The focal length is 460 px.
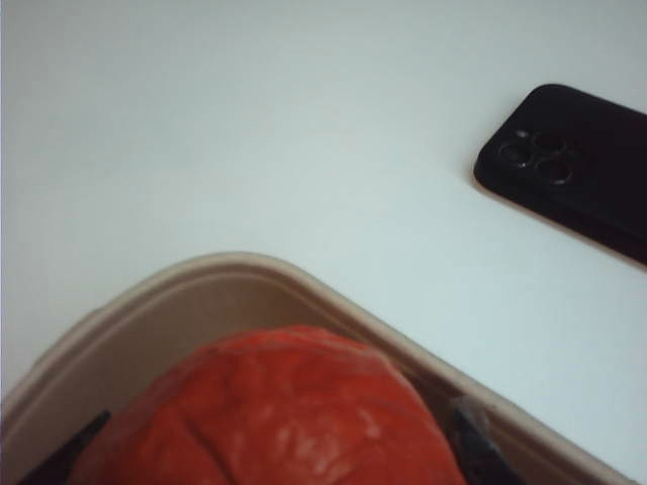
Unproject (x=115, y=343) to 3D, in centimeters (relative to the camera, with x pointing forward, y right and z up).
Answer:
(13.9, -6.4, -3.1)

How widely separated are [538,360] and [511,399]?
0.063 feet

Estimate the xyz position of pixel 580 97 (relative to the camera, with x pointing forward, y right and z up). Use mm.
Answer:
(239, 130, 74)

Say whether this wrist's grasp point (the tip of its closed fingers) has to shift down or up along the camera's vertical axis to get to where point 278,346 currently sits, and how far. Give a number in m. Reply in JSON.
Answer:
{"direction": "up", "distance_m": 0.018}

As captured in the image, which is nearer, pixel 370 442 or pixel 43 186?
pixel 370 442

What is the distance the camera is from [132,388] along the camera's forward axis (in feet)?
0.49

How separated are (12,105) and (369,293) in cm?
24.8

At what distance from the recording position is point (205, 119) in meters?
0.26

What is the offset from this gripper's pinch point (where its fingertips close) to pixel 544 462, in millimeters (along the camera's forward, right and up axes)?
(16, 61, -16)

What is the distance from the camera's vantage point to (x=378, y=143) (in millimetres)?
242

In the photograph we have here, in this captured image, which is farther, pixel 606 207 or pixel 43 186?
pixel 43 186

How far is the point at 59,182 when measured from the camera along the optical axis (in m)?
0.24

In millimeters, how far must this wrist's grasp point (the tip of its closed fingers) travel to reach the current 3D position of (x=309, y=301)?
47

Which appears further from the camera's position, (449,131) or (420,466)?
(449,131)

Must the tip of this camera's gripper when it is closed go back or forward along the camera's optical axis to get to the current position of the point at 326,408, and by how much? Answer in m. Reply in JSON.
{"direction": "back", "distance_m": 0.026}

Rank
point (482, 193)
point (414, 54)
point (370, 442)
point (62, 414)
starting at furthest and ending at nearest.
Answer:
point (414, 54) → point (482, 193) → point (62, 414) → point (370, 442)

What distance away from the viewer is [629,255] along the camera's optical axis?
0.19m

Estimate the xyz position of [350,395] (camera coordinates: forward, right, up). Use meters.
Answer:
(0.073, 0.003, -0.025)

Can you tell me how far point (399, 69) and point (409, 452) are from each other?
25.2cm

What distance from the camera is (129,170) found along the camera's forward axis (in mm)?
239

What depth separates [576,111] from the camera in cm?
23.3

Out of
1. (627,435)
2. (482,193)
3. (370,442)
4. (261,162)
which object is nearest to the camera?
(370,442)

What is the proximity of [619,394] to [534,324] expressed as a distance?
0.04 m

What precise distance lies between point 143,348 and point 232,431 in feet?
0.30

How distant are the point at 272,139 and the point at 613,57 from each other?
8.30 inches

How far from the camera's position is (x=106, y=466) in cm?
7.2

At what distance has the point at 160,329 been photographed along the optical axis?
148mm
